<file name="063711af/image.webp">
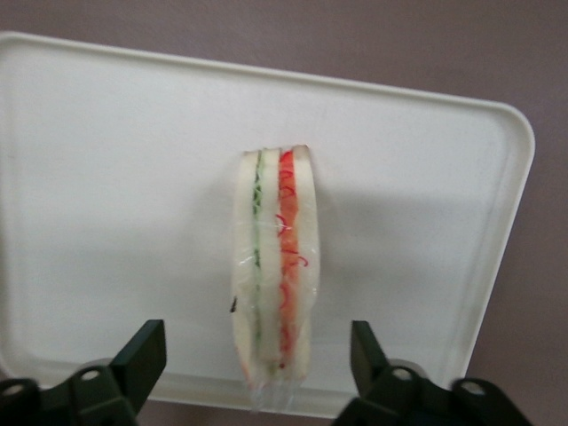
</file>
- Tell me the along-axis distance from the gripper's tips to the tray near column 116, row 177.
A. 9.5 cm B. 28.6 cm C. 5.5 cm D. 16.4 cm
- A
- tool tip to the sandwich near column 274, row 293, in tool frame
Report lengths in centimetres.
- right by 0.6 cm, up by 0.5 cm and forward by 3.1 cm
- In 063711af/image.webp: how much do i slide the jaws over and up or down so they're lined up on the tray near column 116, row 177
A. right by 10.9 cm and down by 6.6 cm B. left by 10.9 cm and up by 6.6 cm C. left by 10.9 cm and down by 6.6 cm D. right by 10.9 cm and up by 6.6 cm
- B
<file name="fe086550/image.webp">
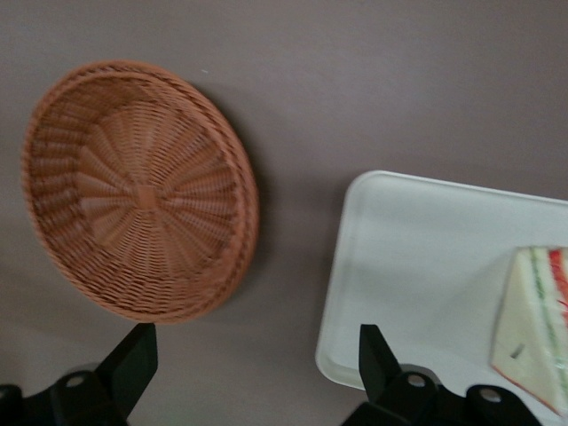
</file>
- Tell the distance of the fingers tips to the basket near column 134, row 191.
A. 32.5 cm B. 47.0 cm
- A
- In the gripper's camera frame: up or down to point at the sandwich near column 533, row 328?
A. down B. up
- A
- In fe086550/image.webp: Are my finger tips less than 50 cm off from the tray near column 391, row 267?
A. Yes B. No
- A
